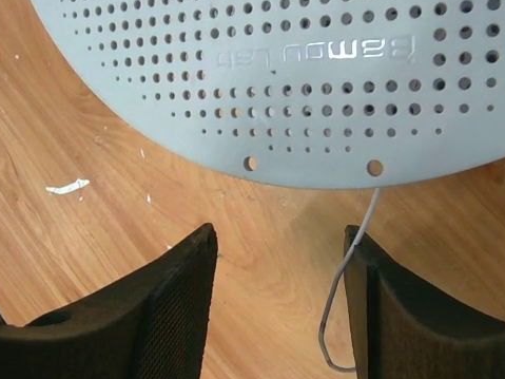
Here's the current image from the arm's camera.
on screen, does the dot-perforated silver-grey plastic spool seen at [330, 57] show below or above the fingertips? above
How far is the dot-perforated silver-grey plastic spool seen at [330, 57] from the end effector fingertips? 7.1 cm
